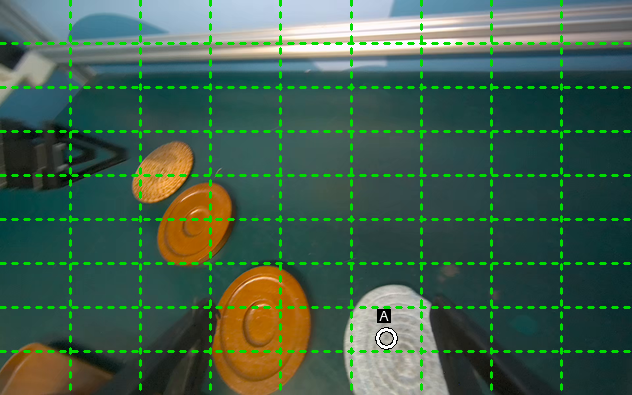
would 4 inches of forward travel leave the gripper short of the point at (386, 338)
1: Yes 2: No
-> 2
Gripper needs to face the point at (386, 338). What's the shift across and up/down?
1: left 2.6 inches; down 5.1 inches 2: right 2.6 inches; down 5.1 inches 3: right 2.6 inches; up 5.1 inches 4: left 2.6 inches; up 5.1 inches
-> 2
